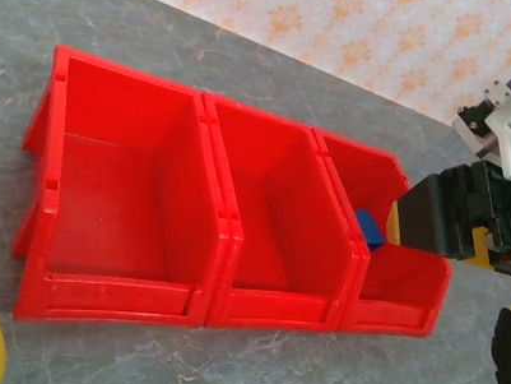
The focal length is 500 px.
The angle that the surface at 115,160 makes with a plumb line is 89 degrees.
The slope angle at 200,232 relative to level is 90 degrees.
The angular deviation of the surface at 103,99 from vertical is 0 degrees.
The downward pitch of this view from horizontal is 38 degrees.
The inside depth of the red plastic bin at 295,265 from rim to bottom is 7.8 cm.
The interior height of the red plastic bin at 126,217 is 7.7 cm.
